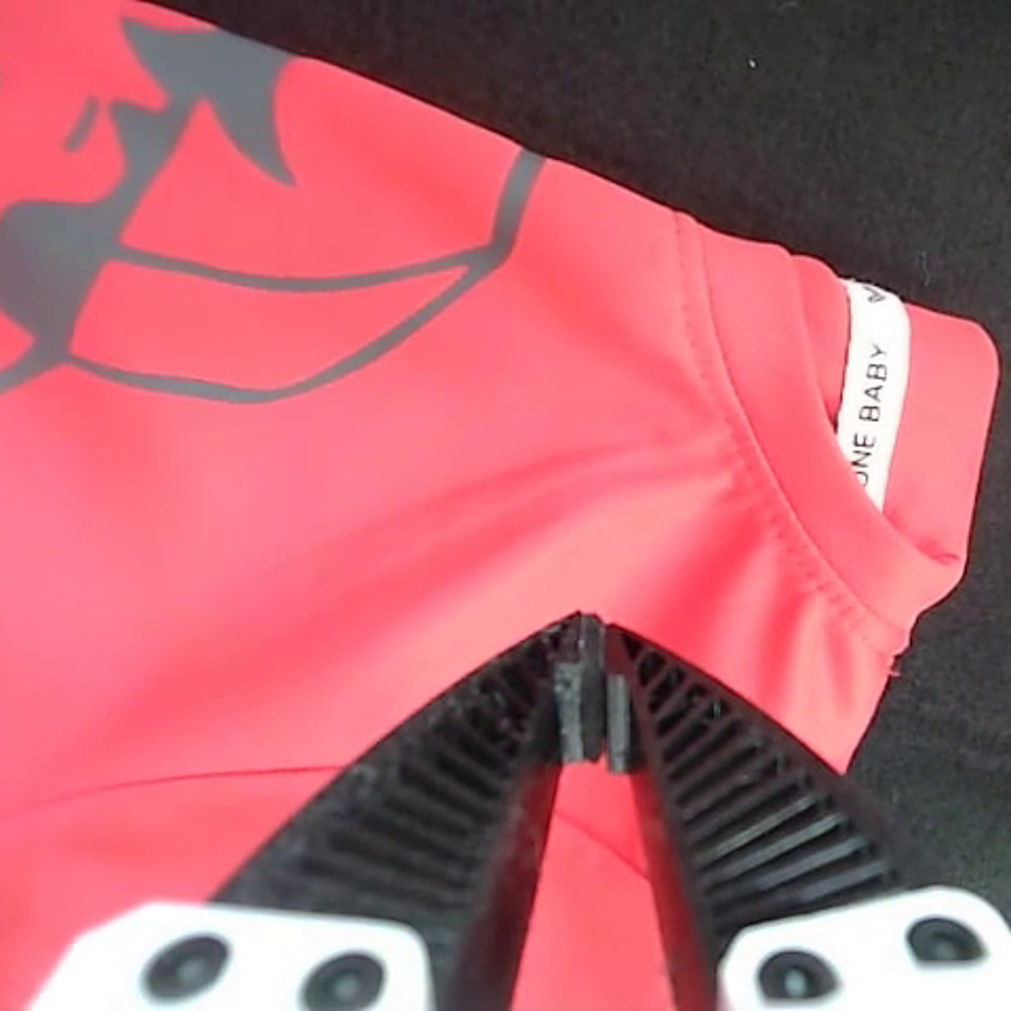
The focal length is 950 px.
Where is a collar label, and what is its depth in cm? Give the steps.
Location: (875, 390)
Edge pixels: (866, 493), (878, 286)
Size in pixels = sqrt((878 - 866)**2 + (493 - 286)**2) = 207 px
Real size ~ 3.7 cm
Distance = focal length * real size / size in pixels = 950 * 3.7 / 207 = 17.0 cm
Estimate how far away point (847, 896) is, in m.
0.084
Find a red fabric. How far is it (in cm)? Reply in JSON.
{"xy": [397, 487], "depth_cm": 17.0}
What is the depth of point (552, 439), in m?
0.169
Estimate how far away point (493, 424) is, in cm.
16.9
